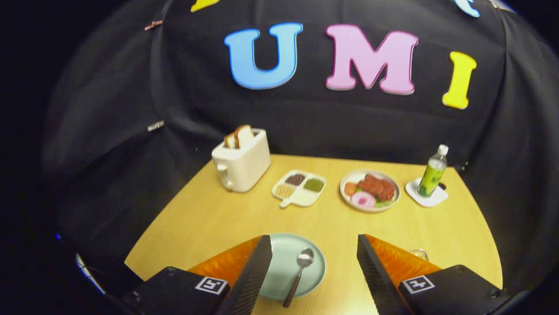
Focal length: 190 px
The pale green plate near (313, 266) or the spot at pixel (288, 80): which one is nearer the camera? the pale green plate near (313, 266)
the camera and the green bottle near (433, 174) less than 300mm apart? nope
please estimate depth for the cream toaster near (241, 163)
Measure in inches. 24.1in
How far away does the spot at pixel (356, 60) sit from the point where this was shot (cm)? 54.7cm
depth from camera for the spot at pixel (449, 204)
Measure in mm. 409mm
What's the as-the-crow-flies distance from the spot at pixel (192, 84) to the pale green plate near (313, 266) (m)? 0.940m
